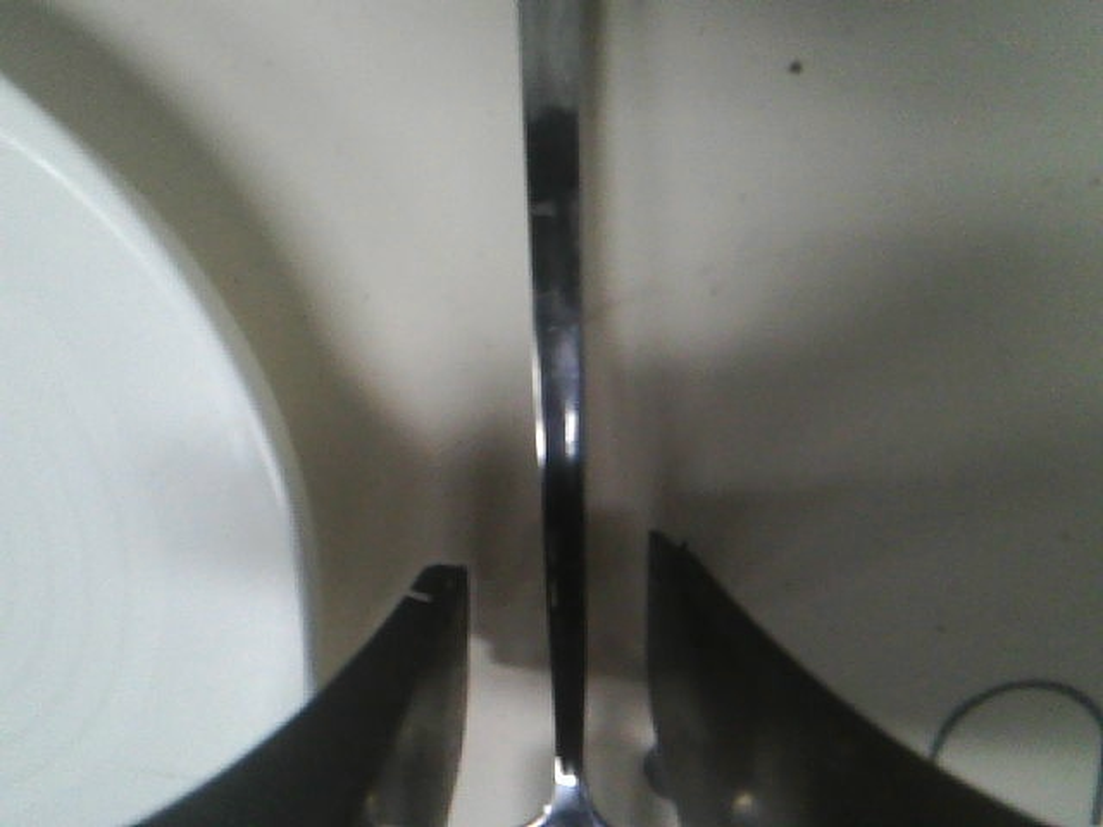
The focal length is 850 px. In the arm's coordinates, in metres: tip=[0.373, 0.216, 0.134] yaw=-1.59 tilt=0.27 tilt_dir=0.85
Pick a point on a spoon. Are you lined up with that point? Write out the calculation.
Spoon: at (554, 43)
Spot straight below the gripper: (582, 593)
Gap right in the picture ≈ -0.001 m
Gap up in the picture ≈ 0.076 m
Picture right, in the arm's axes = (cos(yaw), sin(yaw)) = (cos(-1.59), sin(-1.59)) = (-0.019, -1.000)
Picture up, in the arm's axes = (-sin(yaw), cos(yaw)) = (1.000, -0.019)
Move = gap right × picture right + gap up × picture up = -0.001 × (-0.019, -1.000) + 0.076 × (1.000, -0.019) = (0.076, 0.000) m
New position = tip + move = (0.373, 0.216) + (0.076, 0.000) = (0.449, 0.216) m
Length of the move = √(0.076² + 0.000²) = 0.076 m
Lined up (within 0.02 m)? 0.076 ≥ 0.02, so no
